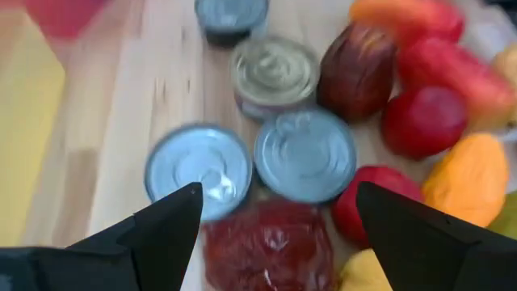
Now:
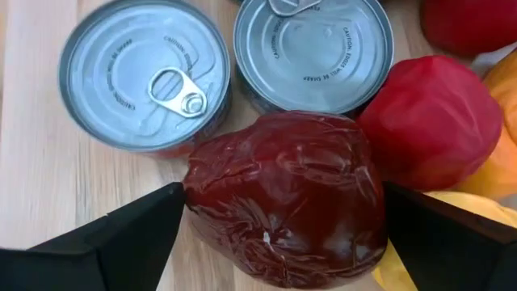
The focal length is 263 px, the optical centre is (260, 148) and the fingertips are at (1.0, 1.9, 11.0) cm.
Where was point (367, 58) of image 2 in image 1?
[341, 163]
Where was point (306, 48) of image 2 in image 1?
[302, 157]
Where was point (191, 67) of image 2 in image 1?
[226, 168]
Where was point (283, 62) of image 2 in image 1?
[286, 165]
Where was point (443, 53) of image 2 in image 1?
[399, 157]
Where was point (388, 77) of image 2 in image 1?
[354, 176]
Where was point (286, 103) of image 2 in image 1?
[288, 192]
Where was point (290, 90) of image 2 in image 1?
[291, 183]
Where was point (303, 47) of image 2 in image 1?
[299, 155]
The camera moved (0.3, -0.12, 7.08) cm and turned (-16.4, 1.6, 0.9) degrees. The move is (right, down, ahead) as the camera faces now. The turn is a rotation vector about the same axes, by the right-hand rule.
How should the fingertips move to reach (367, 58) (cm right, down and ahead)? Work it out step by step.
Same point in image 1: (341, 163)
Lens distortion: small
With the camera's turn undone = (341, 163) rotated by (16.4, -1.6, -0.9) degrees = (335, 86)
Shift in x = 335 − 367 = -32 px
Pixels from centre = 335 − 260 = 75 px
Depth = (focal length × move right − pixels from centre × move ahead) / shift = (263 × 0.3 − 75 × 7.08) / (-32) = (78.9 − 531) / (-32) = -452.1 / (-32) = 14.1 cm
Right of the camera = (x − centre x) × depth / focal length = (367 − 260) × 14.1 / 263 = 5.7 cm
Down from the camera = (y − centre y) × depth / focal length = (58 − 148) × 14.1 / 263 = -4.8 cm
From the fingertips = (right, down, depth) − fingertips = (5.7, -4.8, 14.1) − (1.0, 1.9, 11.0) = (4.7, -6.7, 3.1) cm
Between the fingers? no
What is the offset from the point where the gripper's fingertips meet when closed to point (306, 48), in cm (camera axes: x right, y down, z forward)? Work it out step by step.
Same point in image 1: (302, 157)
Lens distortion: small
With the camera's turn undone = (302, 157) rotated by (16.4, -1.6, -0.9) degrees = (295, 80)
Shift in y = 80 − 48 = 32 px
Pixels from centre = 80 − 148 = -68 px
Depth = (focal length × move down − pixels from centre × move ahead) / shift = (263 × (-0.12) − (-68) × 7.08) / 32 = (-31.56 − (-481.44)) / 32 = 449.88 / 32 = 14.1 cm
Right of the camera = (x − centre x) × depth / focal length = (306 − 260) × 14.1 / 263 = 2.5 cm
Down from the camera = (y − centre y) × depth / focal length = (48 − 148) × 14.1 / 263 = -5.4 cm
From the fingertips = (right, down, depth) − fingertips = (2.5, -5.4, 14.1) − (1.0, 1.9, 11.0) = (1.5, -7.3, 3.1) cm
Between the fingers? no
